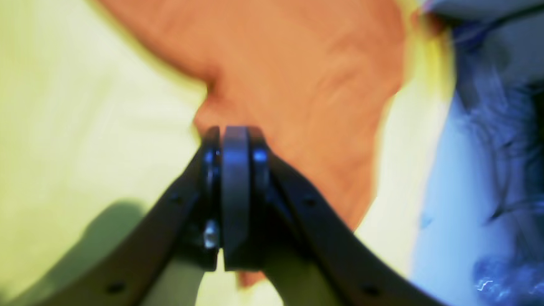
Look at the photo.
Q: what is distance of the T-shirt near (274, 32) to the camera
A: about 11.8 in
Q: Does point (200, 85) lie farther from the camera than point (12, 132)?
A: yes
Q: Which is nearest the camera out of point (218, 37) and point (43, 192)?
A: point (43, 192)
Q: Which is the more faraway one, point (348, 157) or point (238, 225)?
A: point (348, 157)
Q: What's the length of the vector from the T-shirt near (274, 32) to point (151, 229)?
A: about 10.2 in
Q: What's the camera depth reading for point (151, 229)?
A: about 2.8 in
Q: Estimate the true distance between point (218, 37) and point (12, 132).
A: about 6.0 in
